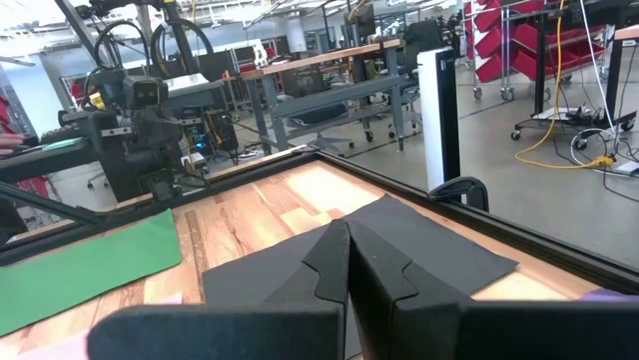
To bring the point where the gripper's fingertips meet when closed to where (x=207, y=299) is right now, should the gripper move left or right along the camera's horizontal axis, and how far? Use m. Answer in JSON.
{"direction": "left", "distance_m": 0.141}

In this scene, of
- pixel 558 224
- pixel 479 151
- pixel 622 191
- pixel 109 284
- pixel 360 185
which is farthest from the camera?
pixel 479 151

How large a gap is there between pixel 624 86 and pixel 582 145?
3.154 feet

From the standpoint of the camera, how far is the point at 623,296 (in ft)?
0.888

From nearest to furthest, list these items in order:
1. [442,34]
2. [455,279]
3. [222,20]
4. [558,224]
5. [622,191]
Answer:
[455,279]
[558,224]
[622,191]
[442,34]
[222,20]

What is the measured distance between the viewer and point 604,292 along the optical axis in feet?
0.918

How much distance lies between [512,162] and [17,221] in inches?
123.23

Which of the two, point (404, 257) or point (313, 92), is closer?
point (404, 257)

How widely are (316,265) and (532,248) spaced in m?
0.358

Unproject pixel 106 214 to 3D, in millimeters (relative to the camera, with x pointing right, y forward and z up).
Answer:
(-445, 679, -66)

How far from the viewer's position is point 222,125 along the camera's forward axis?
3133 millimetres

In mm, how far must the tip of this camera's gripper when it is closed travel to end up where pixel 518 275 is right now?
292

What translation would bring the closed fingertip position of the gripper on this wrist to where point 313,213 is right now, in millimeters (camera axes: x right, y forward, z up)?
(-19, 433, -32)

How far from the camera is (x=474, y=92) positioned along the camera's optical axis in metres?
4.511

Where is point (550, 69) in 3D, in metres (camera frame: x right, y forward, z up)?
(2.392, 3.320, 1.167)

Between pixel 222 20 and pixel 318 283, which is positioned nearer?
pixel 318 283

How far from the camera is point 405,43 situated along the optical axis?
325.7 cm

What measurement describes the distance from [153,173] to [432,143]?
4.352 ft

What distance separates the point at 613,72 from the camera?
7.582 feet

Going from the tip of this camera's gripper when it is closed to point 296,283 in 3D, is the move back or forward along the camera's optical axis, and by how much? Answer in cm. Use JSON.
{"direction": "back", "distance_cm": 4.4}

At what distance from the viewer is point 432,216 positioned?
45.6 cm

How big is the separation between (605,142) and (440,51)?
191.1 centimetres

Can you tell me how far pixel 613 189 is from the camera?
74.17 inches

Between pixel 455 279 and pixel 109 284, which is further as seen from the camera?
pixel 109 284

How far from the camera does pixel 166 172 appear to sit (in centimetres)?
70.1

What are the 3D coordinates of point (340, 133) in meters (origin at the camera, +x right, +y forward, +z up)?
(0.275, 3.960, 0.600)

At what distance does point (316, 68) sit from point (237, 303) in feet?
9.180
